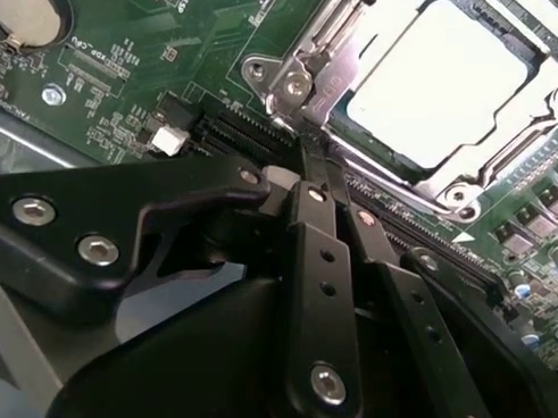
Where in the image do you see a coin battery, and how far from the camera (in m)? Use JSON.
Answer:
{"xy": [26, 10], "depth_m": 0.129}

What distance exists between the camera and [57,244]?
2.74 inches

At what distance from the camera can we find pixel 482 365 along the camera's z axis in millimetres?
94

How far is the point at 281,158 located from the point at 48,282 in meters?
0.100

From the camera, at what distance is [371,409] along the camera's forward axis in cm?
7.1

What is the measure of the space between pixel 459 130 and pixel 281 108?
0.057m

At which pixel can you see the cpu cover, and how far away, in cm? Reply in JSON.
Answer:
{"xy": [341, 14], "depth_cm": 12.4}

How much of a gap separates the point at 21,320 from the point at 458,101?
0.126 meters

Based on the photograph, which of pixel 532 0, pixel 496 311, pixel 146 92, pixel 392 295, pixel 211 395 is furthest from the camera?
pixel 496 311

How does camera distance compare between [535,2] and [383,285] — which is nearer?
[383,285]

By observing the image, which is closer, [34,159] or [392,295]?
[392,295]

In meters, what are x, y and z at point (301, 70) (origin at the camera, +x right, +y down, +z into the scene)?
(0.007, -0.042, 0.134)

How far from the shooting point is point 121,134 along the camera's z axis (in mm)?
158

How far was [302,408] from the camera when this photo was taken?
0.195 ft

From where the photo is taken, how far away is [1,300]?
7.0cm

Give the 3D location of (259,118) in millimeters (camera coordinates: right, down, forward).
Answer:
(-7, -31, 152)

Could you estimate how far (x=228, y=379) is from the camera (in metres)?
0.066

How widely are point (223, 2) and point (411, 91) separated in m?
0.062

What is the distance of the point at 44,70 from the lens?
5.73 inches
